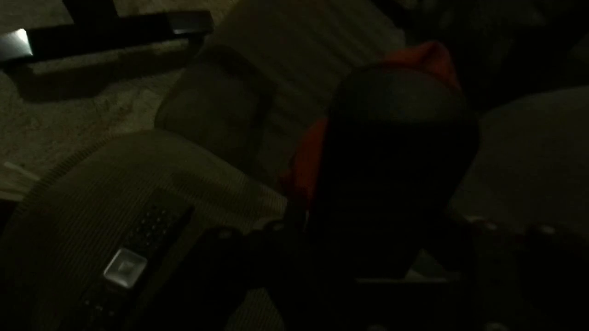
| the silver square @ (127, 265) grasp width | 35mm |
